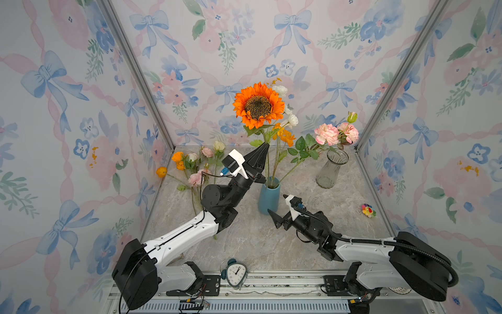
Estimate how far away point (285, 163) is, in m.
1.156
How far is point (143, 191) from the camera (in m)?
0.959
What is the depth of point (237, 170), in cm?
48.2
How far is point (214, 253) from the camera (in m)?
0.839
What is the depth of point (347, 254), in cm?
59.2
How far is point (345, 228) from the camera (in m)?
0.909
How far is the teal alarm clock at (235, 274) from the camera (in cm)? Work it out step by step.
Actual size: about 8.6 cm
Edge pixels: (225, 268), (245, 279)
Size in the image = sqrt((245 - 225)^2 + (279 - 268)^2) = 23 px
Focal length: about 200 px
Distance = focal length * actual size / size in the image = 200 * 8.6 / 23 = 74.8 cm
